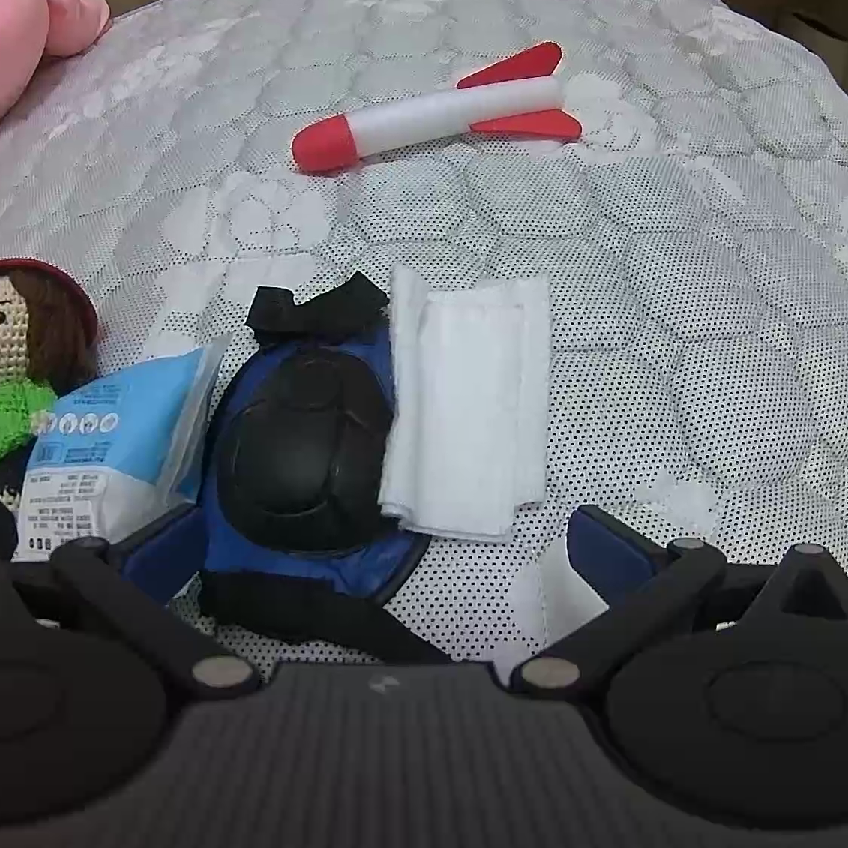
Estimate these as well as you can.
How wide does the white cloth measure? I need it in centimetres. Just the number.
5.9

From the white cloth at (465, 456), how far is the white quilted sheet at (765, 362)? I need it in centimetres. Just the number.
15.7

